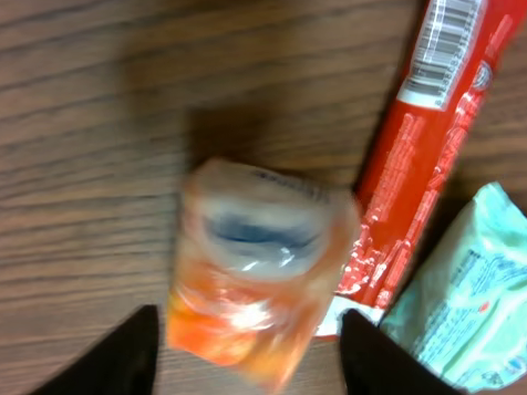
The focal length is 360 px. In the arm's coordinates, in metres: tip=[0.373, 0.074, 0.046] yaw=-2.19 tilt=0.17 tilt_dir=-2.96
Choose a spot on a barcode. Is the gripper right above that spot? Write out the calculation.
Barcode: at (441, 52)
Where the gripper would land: (246, 289)
Offset right in the picture ~ 0.060 m
Offset up in the picture ~ 0.060 m
Picture right, in the arm's axes = (cos(yaw), sin(yaw)) = (cos(-2.19), sin(-2.19)) = (-0.580, -0.814)
Picture up, in the arm's axes = (-sin(yaw), cos(yaw)) = (0.814, -0.580)
Move = offset right * picture right + offset up * picture up = 0.060 * (-0.580, -0.814) + 0.060 * (0.814, -0.580) = (0.014, -0.084) m
Goal = tip + move = (0.373, 0.074) + (0.014, -0.084) = (0.387, -0.010) m
Length of the move = sqrt(0.014**2 + (-0.084)**2) = 0.085 m
Lined up (within 0.02 m)? 0.085 >= 0.02, so no
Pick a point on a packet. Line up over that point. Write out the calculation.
Packet: at (505, 300)
Where the gripper would land: (246, 289)
Offset right in the picture ~ 0.103 m
Offset up in the picture ~ -0.029 m
Picture right, in the arm's axes = (cos(yaw), sin(yaw)) = (cos(-2.19), sin(-2.19)) = (-0.580, -0.814)
Picture up, in the arm's axes = (-sin(yaw), cos(yaw)) = (0.814, -0.580)
Move = offset right * picture right + offset up * picture up = 0.103 * (-0.580, -0.814) + (-0.029) * (0.814, -0.580) = (-0.083, -0.067) m
Goal = tip + move = (0.373, 0.074) + (-0.083, -0.067) = (0.290, 0.007) m
Length of the move = sqrt((-0.083)**2 + (-0.067)**2) = 0.107 m
Lined up already (within 0.02 m)? 0.107 >= 0.02, so no
